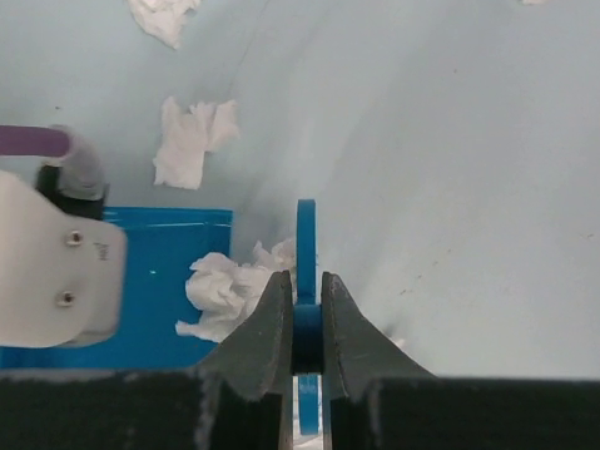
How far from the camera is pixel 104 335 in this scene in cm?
17.4

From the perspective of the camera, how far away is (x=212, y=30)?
1.193ft

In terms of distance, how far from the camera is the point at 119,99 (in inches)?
13.26

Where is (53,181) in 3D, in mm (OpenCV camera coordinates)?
(-84, -15, 168)

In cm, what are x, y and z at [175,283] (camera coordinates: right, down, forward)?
(-7.6, 3.6, 30.1)

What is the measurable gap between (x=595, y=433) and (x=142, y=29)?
1.255 feet

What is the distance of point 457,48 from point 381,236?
177mm

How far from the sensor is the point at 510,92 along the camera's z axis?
0.387 metres

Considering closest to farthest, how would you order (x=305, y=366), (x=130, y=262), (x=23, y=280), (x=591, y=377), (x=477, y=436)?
(x=477, y=436) < (x=305, y=366) < (x=23, y=280) < (x=130, y=262) < (x=591, y=377)

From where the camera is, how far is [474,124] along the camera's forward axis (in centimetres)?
37.3

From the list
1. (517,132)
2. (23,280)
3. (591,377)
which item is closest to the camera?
(23,280)

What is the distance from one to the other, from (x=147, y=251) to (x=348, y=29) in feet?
0.749

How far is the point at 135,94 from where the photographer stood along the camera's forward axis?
0.339 m

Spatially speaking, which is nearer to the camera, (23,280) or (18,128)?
(18,128)

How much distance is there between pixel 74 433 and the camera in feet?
0.108

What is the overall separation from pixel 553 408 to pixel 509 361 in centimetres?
32.3

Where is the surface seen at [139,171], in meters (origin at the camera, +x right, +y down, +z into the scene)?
(-0.105, -0.035, 0.324)

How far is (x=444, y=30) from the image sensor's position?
396mm

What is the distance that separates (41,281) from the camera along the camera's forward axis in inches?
6.13

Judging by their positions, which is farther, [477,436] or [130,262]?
[130,262]

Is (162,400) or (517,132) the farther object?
(517,132)

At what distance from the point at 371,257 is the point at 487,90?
6.80 inches

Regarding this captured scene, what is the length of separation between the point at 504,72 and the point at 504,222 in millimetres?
130
